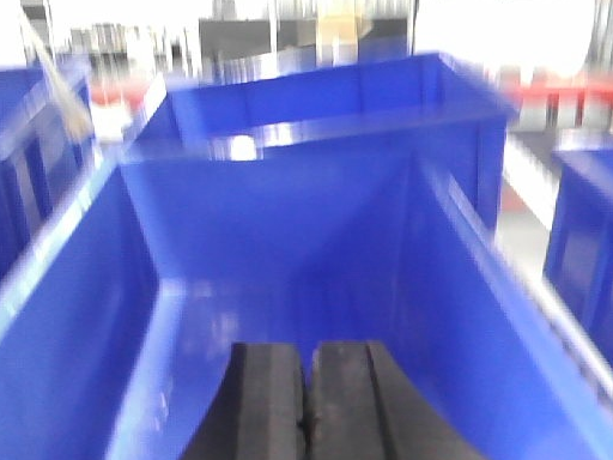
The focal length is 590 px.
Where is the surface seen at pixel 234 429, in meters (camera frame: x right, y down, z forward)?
(-0.010, 0.029, 0.086)

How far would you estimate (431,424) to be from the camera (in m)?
0.085

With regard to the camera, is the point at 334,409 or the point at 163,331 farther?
the point at 163,331

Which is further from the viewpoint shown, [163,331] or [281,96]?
[281,96]

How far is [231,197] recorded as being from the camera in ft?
2.168

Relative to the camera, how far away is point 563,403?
12.55 inches

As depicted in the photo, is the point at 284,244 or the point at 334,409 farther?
the point at 284,244

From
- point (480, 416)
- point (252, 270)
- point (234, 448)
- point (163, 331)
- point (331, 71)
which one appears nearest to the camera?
point (234, 448)

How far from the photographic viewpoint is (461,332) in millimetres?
483

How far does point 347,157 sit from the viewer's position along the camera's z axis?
0.652 m

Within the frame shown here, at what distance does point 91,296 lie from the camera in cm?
53.6

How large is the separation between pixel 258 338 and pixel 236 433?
1.797ft

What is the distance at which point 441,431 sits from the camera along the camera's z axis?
0.273ft

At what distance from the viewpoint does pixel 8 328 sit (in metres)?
0.383

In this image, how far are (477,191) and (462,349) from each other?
280 mm

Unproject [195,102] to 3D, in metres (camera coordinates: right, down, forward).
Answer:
(-0.172, -0.199, 0.920)

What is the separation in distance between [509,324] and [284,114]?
0.635 m

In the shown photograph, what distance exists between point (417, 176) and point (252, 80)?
39.7 cm

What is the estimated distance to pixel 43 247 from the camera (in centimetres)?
46.5

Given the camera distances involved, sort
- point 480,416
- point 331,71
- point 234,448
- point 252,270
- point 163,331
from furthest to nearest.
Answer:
point 331,71, point 252,270, point 163,331, point 480,416, point 234,448

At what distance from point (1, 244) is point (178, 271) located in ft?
0.663

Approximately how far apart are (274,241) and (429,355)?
0.718 ft

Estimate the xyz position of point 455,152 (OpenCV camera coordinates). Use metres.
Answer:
(0.169, -0.088, 0.676)
